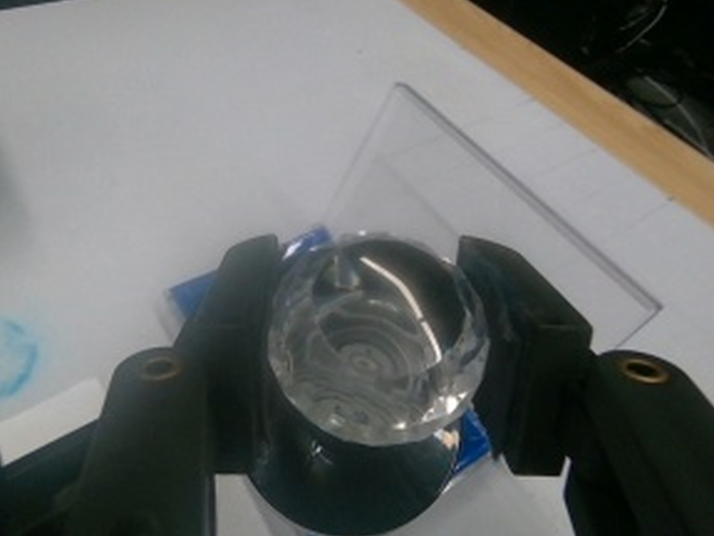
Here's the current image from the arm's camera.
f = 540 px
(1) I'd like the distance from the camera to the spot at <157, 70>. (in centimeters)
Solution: Looks like 37.0 centimeters.
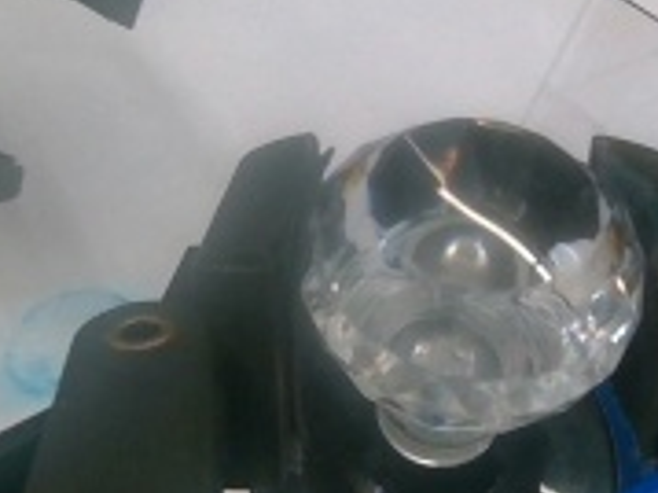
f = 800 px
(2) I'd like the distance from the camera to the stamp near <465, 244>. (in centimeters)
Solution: Looks like 8.2 centimeters.
